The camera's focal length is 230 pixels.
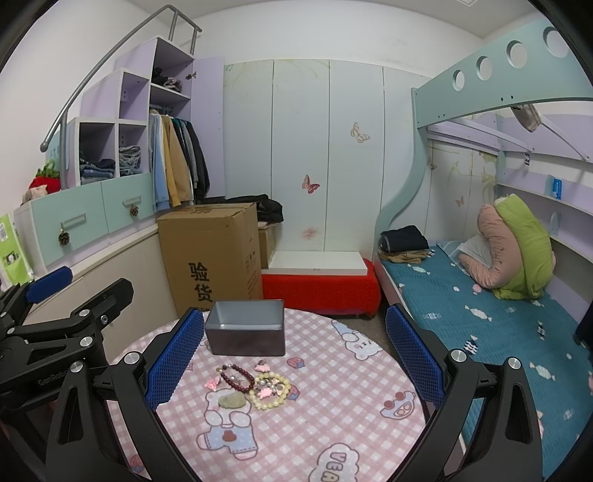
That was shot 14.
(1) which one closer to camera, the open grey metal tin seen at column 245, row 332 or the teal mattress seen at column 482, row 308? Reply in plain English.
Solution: Should be the open grey metal tin.
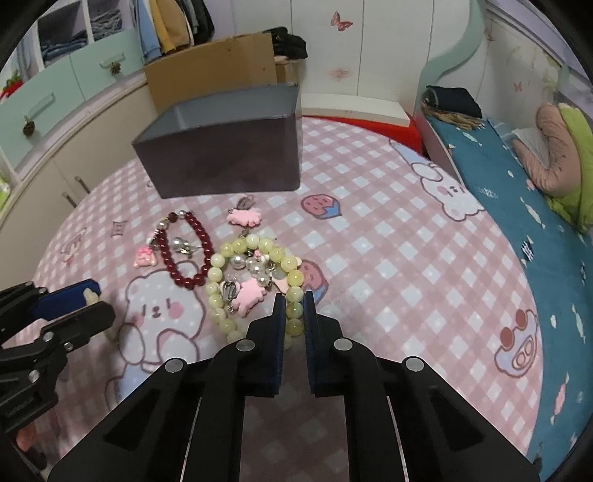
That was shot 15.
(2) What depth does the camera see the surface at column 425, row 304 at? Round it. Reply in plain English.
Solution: 5 inches, roughly.
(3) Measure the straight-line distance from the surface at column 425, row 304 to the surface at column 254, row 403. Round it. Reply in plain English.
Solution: roughly 5 inches
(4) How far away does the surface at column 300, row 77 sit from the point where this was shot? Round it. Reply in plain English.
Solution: I'd say 45 inches.
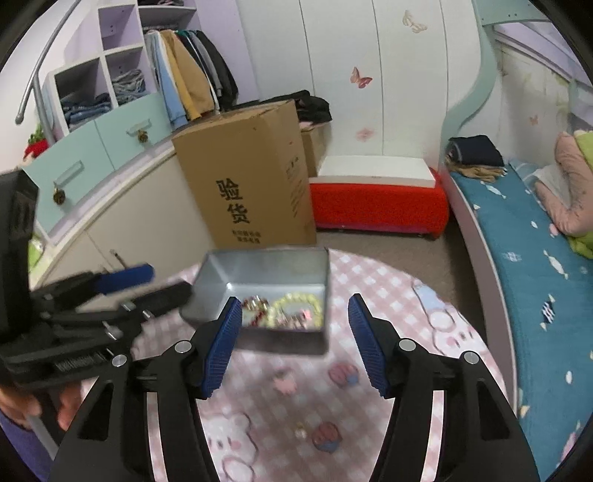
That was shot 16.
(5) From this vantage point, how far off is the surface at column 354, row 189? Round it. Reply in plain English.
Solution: That's 45 inches.
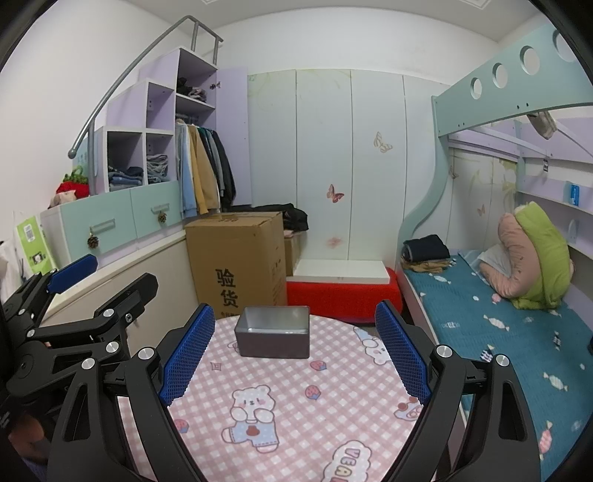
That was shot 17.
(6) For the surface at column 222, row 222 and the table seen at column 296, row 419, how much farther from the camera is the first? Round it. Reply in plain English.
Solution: 32 inches, approximately.
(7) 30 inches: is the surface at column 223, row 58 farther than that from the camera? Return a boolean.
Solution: true
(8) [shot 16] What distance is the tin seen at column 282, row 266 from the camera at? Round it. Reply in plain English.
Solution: It's roughly 11 inches from the lens.
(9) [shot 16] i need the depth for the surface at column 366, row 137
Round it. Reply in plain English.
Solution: Somewhere near 49 inches.
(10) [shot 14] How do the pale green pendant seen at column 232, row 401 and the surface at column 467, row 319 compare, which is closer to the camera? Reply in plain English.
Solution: That would be the pale green pendant seen at column 232, row 401.
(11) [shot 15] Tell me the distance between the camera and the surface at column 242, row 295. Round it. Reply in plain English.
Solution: Depth: 5 inches.
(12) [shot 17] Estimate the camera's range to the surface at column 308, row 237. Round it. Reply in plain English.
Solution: It's roughly 69 inches from the lens.
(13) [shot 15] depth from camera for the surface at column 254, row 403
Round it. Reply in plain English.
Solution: Depth: 4 inches.
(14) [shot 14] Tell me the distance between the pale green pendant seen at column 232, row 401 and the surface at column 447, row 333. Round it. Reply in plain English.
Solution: About 35 inches, straight-line.
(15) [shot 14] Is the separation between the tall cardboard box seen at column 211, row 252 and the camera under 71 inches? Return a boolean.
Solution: true
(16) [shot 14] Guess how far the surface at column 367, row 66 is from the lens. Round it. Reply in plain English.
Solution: Roughly 48 inches from the viewpoint.
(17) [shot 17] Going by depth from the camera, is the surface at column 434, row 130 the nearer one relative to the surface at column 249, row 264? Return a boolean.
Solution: false
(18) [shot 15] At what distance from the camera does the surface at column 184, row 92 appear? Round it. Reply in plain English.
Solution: Roughly 26 inches from the viewpoint.
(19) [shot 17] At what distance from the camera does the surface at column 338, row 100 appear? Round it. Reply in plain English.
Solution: About 55 inches from the camera.
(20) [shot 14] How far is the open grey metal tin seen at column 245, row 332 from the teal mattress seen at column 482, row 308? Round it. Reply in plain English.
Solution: Just about 47 inches.
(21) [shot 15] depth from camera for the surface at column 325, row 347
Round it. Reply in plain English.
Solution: Estimated at 3 inches.
